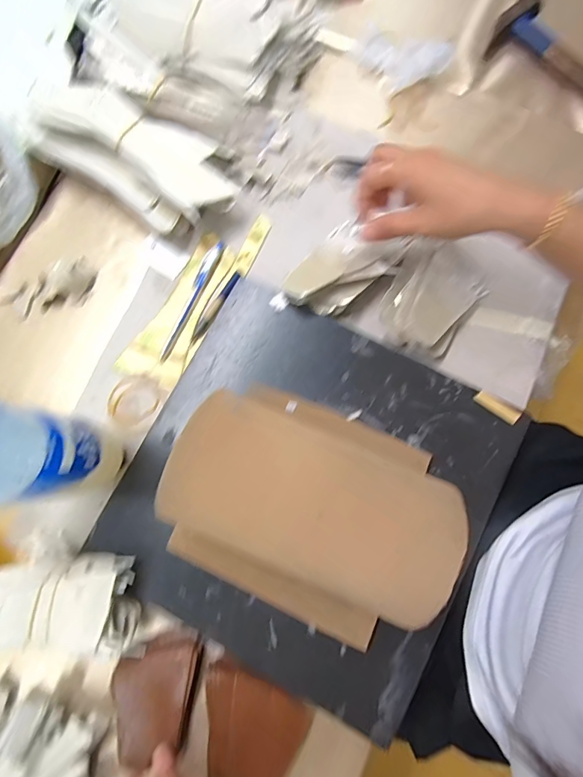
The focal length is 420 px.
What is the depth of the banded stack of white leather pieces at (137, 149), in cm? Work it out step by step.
Edges: (34, 83), (232, 201)
Physical size across the view ~ 23.4 cm
Size in the image = sqrt((232 - 34)**2 + (201 - 83)**2) = 230 px
Distance from the camera = focal length * physical size / size in the image = 420 * 23.4 / 230 = 42.7 cm
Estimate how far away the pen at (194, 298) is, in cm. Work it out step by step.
Edges: (220, 241), (162, 363)
Physical size across the view ~ 13.8 cm
Size in the image = sqrt((220 - 162)**2 + (363 - 241)**2) = 135 px
Distance from the camera = focal length * physical size / size in the image = 420 * 13.8 / 135 = 42.9 cm
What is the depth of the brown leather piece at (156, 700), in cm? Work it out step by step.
Edges: (167, 632), (139, 770)
Physical size across the view ~ 11.9 cm
Size in the image = sqrt((167 - 139)**2 + (770 - 632)**2) = 141 px
Distance from the camera = focal length * physical size / size in the image = 420 * 11.9 / 141 = 35.4 cm
